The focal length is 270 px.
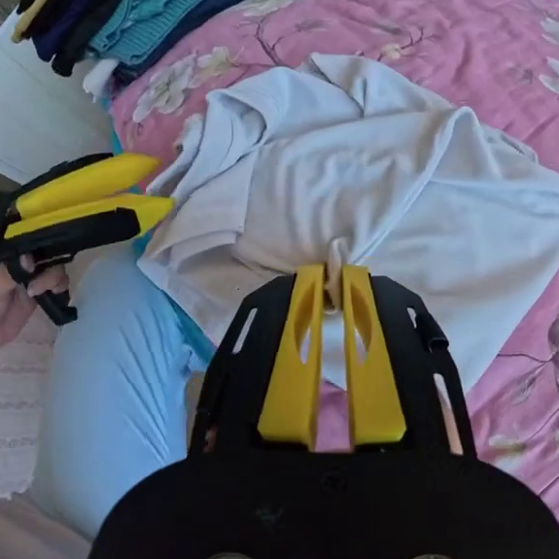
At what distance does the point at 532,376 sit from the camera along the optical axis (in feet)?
0.556

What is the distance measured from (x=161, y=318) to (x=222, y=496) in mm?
379

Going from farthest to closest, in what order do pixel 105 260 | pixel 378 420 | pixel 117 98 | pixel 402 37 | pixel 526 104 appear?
pixel 117 98
pixel 105 260
pixel 402 37
pixel 526 104
pixel 378 420

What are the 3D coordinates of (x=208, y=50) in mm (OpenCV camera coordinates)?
(-154, -421, 398)

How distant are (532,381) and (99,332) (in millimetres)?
512

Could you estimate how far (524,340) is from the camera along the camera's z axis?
7.03 inches

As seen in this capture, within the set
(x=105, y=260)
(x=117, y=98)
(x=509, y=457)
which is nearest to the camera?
(x=509, y=457)

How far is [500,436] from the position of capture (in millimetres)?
170

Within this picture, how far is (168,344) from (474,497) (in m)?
0.411

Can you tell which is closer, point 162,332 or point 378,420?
point 378,420

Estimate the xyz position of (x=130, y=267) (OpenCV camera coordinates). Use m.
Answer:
(-0.232, -0.016, 0.396)

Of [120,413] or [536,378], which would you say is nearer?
[536,378]

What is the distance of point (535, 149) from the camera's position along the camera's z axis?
198 mm

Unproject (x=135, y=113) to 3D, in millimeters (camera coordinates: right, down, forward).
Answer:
(-302, -320, 451)

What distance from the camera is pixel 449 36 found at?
24.8 cm

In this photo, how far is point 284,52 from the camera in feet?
1.101

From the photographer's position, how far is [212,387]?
0.239ft

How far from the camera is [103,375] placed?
32.0 centimetres

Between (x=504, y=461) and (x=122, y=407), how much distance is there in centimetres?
44.3

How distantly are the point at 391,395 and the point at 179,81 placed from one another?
56.2 centimetres

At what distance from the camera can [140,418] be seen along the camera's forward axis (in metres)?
0.327

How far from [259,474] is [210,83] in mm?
497

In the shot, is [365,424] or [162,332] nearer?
[365,424]
